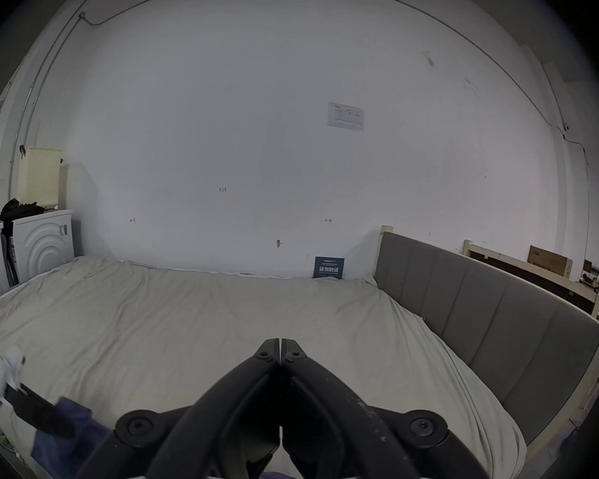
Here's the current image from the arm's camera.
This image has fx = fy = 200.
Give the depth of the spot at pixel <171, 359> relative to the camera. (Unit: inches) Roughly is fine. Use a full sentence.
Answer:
The estimated depth of the spot at pixel <171, 359> from the camera is 15 in.
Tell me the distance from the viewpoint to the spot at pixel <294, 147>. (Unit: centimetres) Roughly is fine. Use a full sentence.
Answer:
The spot at pixel <294, 147> is at a depth of 107 cm.
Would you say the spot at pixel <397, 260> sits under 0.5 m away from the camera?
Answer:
Nope.
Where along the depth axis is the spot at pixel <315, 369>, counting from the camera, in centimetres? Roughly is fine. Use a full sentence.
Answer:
Along the camera's viewing axis, the spot at pixel <315, 369> is 7 cm out.
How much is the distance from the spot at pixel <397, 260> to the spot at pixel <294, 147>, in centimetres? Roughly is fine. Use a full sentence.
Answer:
The actual distance between the spot at pixel <397, 260> and the spot at pixel <294, 147> is close to 80 cm.
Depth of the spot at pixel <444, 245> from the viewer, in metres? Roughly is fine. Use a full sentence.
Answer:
The spot at pixel <444, 245> lies at roughly 1.26 m from the camera.
